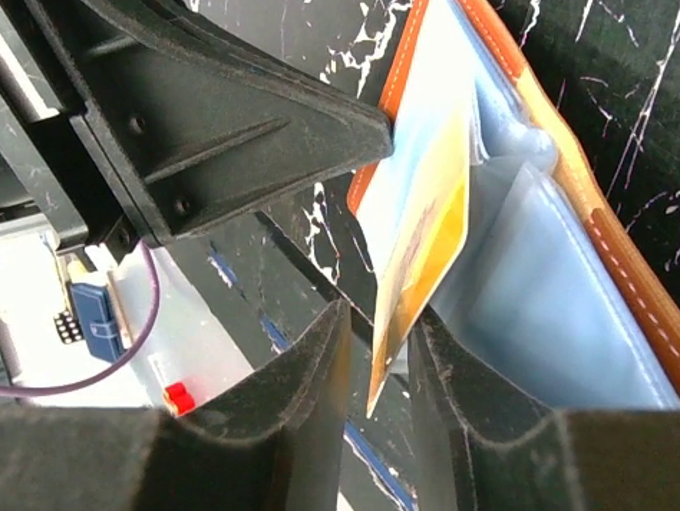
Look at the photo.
[request] Less than 20 centimetres from the camera: is that where point column 101, row 6 is?
Options: No | Yes
[reply] Yes
[request] Less than 8 centimetres from the camera: is that where point column 264, row 62 is?
Options: No | Yes
[reply] No
[request] Less than 20 centimetres from the camera: is that where point column 279, row 274 is?
Options: No | Yes
[reply] No
[request] Less than 200 centimetres from the camera: is that where point column 92, row 299 is?
Options: No | Yes
[reply] Yes
[request] Less than 3 centimetres from the camera: is that where point column 502, row 424 is?
Options: No | Yes
[reply] No
[request] Less than 20 centimetres from the camera: is that where point column 674, row 147 is?
Options: Yes | No
[reply] Yes
[request] need distance point column 674, row 147 to point column 502, row 424
Options: 15.9 centimetres | 8.6 centimetres | 29.1 centimetres | 53.5 centimetres
[reply] 8.6 centimetres
[request] How far is point column 38, row 306 from where the picture was taken?
Options: 50.7 centimetres | 24.9 centimetres | 103.5 centimetres
[reply] 103.5 centimetres
